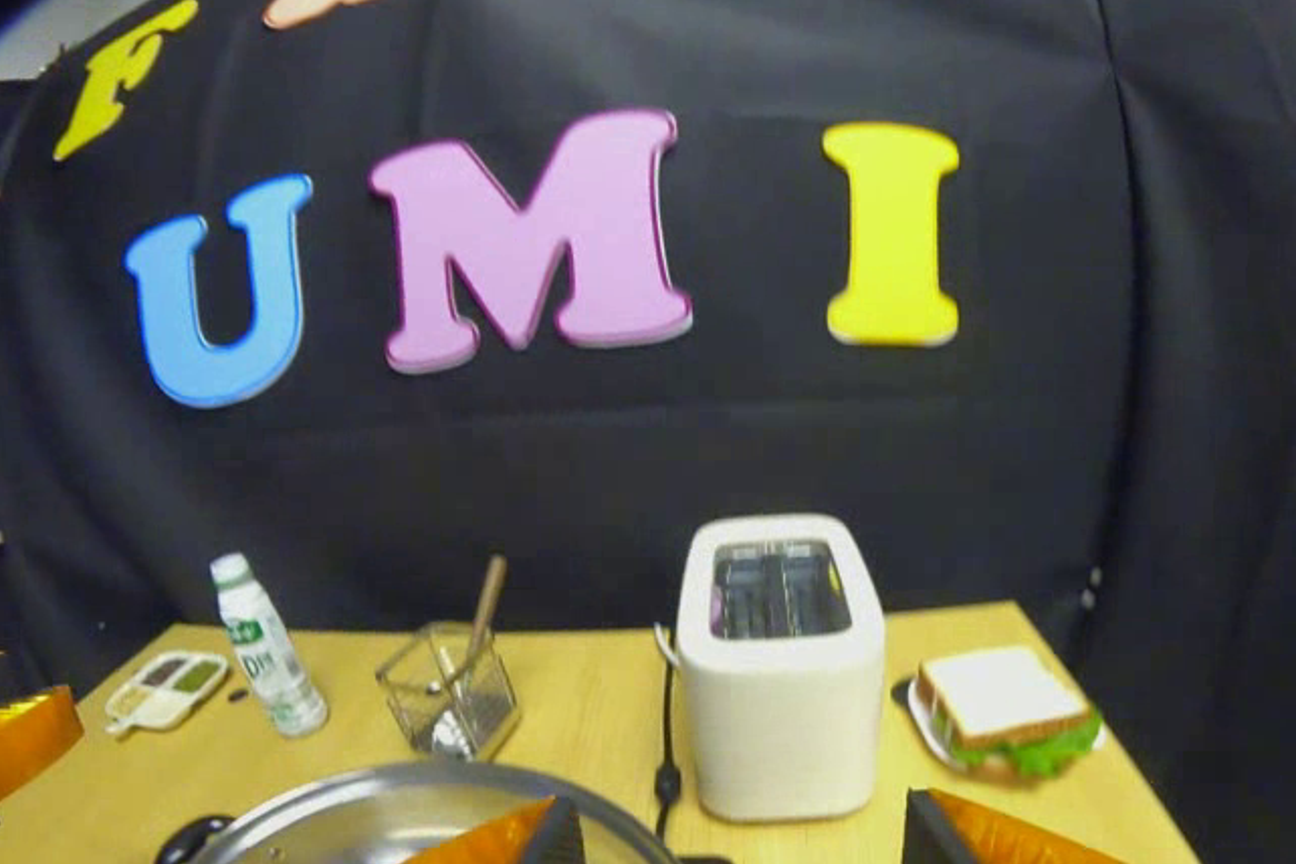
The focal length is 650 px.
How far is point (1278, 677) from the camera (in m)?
0.616
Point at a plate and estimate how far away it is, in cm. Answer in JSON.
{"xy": [939, 739], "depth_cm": 46.9}
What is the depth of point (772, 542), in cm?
53.4
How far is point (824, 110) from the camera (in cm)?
62.0
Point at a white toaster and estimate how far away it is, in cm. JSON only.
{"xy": [780, 671], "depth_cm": 36.4}
